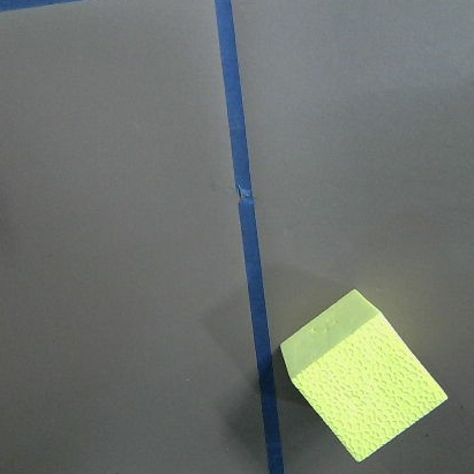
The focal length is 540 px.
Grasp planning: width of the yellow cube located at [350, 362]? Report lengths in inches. about 3.2 inches
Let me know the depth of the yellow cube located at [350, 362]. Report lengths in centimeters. about 28.0 centimeters
